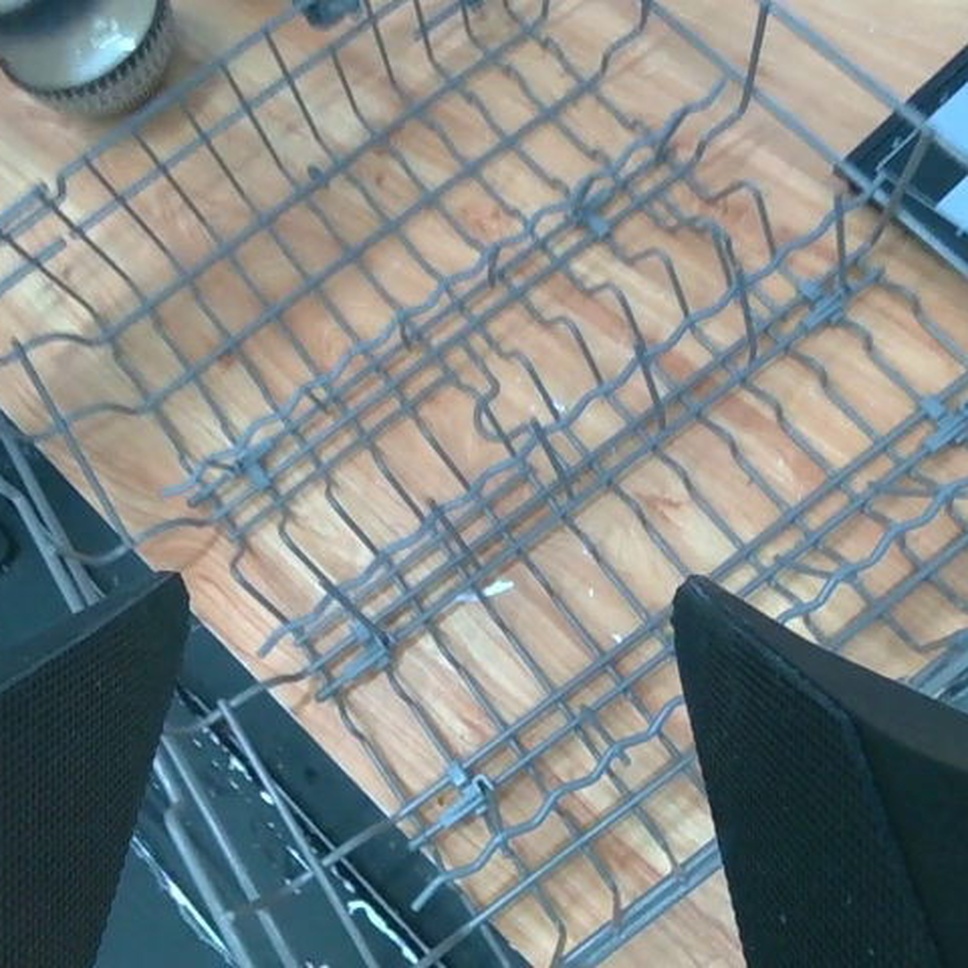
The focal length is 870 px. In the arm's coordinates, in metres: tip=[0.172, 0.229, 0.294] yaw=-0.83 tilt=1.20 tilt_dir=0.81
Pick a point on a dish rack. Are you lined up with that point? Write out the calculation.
Dish rack: pixel (472, 341)
Where the gripper would land if lowered vertically: (556, 707)
Offset right in the image ≈ -0.040 m
Offset up in the image ≈ 0.196 m
Image right, in the arm's axes = (cos(yaw), sin(yaw)) = (cos(-0.83), sin(-0.83)) = (0.675, -0.738)
Image up, in the arm's axes = (-sin(yaw), cos(yaw)) = (0.738, 0.675)
Move = offset right * image right + offset up * image up = -0.040 * (0.675, -0.738) + 0.196 * (0.738, 0.675) = (0.118, 0.162) m
New position = tip + move = (0.172, 0.229) + (0.118, 0.162) = (0.290, 0.391) m
Distance to move = sqrt(0.118^2 + 0.162^2) = 0.200 m
Lined up (within 0.02 m)? 0.200 >= 0.02, so no
